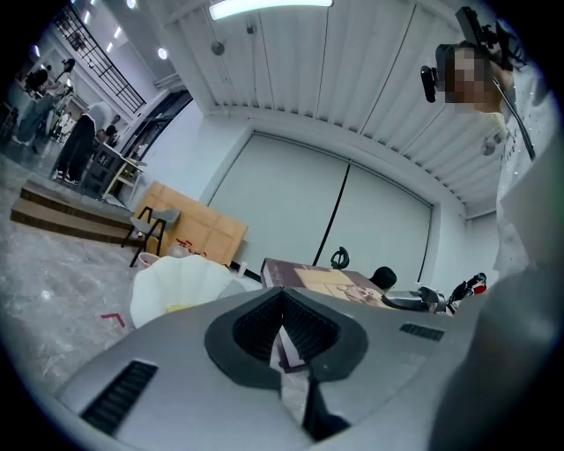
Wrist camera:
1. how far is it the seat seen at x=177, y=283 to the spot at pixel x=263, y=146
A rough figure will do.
7ft
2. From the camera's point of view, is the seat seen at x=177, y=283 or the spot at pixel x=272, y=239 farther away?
the spot at pixel x=272, y=239
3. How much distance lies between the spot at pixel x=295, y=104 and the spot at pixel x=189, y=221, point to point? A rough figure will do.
8ft
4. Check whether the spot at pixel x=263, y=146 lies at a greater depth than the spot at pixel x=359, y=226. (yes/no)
yes
